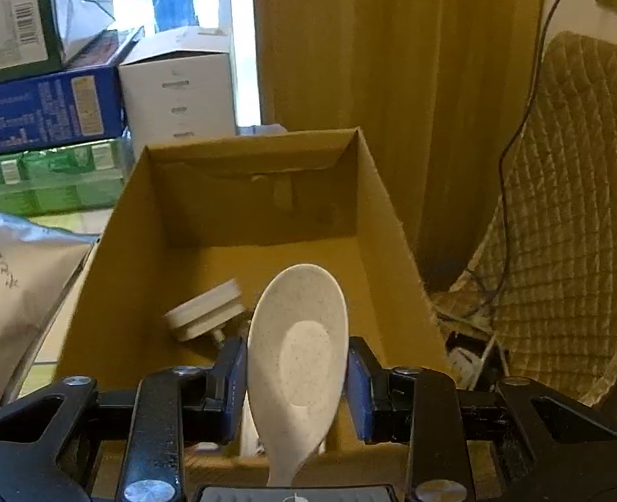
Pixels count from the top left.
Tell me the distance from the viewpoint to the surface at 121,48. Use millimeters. 563
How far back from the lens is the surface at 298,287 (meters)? 0.15
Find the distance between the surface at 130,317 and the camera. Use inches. 15
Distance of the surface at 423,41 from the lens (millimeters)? 749
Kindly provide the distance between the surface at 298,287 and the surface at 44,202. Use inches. 22
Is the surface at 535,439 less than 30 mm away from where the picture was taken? no
